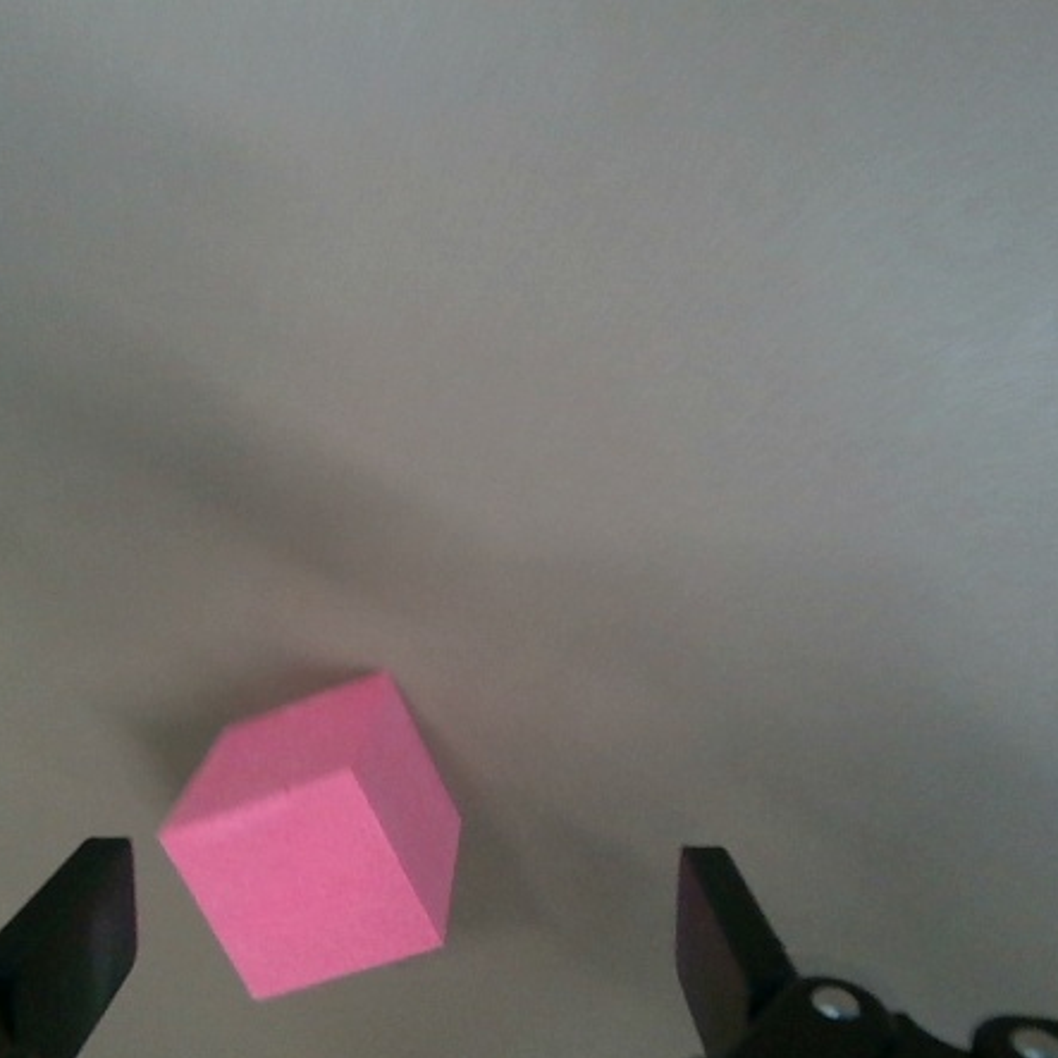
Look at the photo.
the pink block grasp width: 3.2 inches.
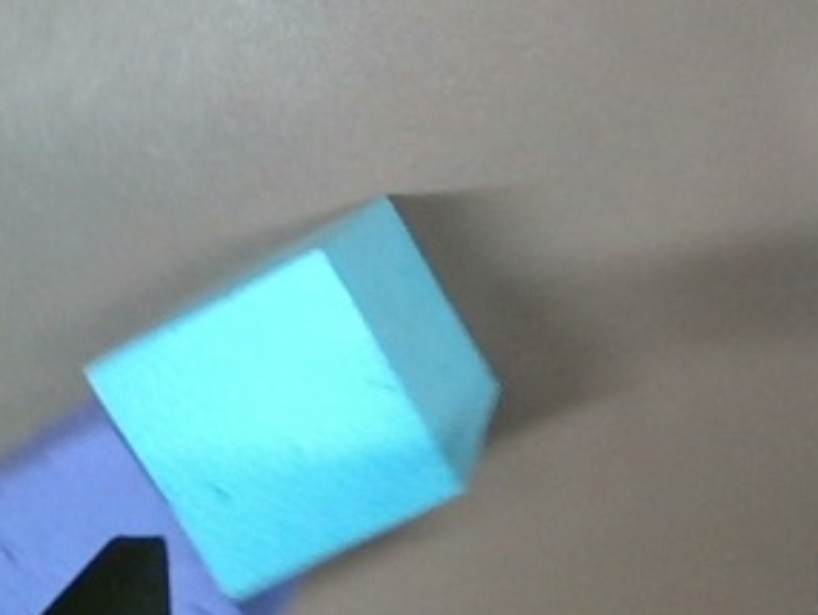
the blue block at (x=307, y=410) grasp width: 3.1 inches.
